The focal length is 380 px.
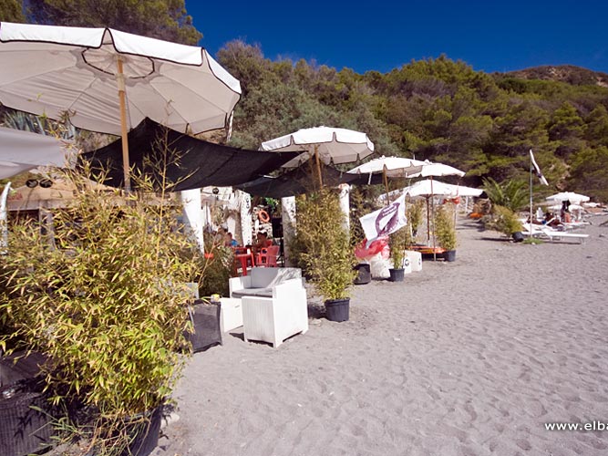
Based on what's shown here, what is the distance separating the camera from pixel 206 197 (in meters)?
10.4

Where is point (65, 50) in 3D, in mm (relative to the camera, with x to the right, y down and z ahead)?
(-1709, -1275, 2857)

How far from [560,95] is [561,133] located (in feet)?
45.5

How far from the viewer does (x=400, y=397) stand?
2.77 metres

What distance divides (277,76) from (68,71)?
62.5 ft

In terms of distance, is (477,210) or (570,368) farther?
(477,210)

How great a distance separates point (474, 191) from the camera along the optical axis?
12.1 m

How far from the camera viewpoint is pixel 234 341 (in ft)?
13.7

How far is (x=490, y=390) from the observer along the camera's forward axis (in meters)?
2.77

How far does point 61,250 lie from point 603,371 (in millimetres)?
3921

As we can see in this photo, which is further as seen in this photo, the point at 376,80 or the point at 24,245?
the point at 376,80

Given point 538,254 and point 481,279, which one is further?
point 538,254

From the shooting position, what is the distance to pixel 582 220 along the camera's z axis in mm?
19948

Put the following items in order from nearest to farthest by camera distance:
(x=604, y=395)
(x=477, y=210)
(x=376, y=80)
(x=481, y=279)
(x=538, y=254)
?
(x=604, y=395), (x=481, y=279), (x=538, y=254), (x=477, y=210), (x=376, y=80)

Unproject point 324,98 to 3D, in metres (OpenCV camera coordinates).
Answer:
(1.27, -7.56, 22.12)

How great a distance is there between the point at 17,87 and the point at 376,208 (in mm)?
11567

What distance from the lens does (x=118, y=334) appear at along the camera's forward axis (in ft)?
6.19

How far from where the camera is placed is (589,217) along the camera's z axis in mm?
22333

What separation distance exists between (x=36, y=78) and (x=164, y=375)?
8.86ft

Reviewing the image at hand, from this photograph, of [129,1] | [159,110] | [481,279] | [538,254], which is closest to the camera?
[159,110]

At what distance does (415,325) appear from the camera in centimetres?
442

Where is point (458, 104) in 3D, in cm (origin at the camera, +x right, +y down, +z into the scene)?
(1070, -854, 2570)

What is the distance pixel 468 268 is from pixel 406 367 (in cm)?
542
